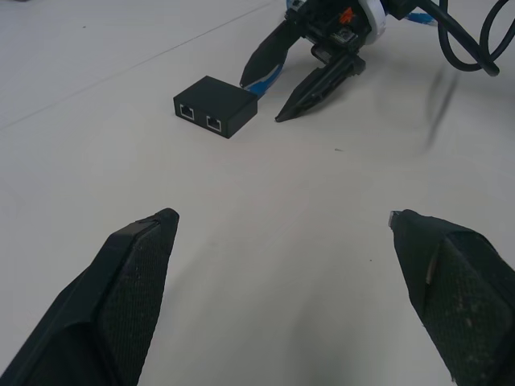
Q1. Looking at the small black box, how wide is it (centimetres)? Number only.
A1. 5.7

